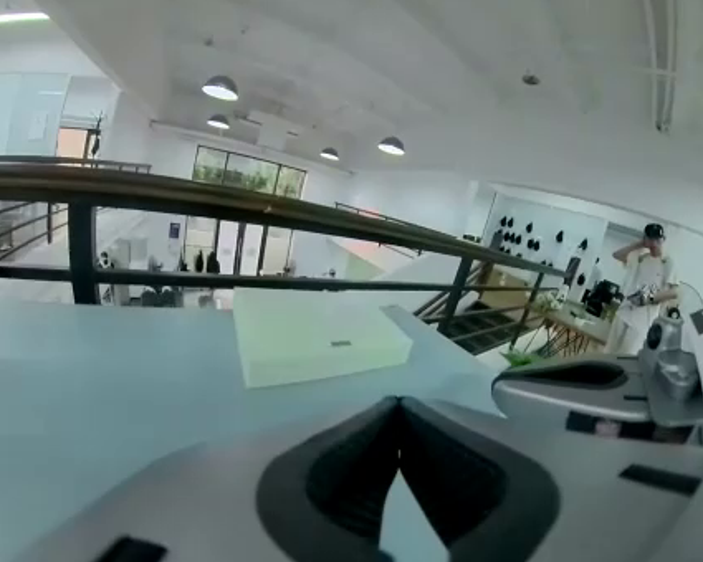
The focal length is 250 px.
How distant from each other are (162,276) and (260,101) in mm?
7049

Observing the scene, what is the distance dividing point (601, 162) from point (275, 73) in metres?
6.253

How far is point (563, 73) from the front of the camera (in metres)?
1.949

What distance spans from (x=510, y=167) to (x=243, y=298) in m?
4.601

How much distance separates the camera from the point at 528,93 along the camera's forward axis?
8.905ft

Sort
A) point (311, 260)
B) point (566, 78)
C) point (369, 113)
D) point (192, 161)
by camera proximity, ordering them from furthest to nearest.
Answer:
point (311, 260)
point (192, 161)
point (369, 113)
point (566, 78)

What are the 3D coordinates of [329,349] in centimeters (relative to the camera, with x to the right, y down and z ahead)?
(-3.7, 11.4, 40.8)

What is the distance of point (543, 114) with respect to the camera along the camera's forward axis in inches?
112.45

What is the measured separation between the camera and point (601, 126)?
7.041 feet

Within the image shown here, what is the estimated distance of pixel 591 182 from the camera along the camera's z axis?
240.7cm

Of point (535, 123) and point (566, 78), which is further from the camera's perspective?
point (535, 123)

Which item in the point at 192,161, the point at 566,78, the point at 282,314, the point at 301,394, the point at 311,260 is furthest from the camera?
the point at 311,260

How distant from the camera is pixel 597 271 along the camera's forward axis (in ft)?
12.847

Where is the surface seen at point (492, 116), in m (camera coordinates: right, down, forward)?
(2.525, -3.115, 3.625)

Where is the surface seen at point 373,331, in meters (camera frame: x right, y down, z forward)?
(0.042, 0.102, 0.492)

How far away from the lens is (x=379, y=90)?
13.971ft

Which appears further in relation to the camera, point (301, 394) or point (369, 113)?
point (369, 113)

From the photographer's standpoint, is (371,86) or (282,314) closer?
(282,314)

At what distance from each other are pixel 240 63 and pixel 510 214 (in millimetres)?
6924

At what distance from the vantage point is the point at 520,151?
10.780ft

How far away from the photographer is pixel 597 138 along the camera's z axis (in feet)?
7.296

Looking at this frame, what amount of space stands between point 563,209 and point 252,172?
27.000 ft

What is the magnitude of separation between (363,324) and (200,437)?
0.343m
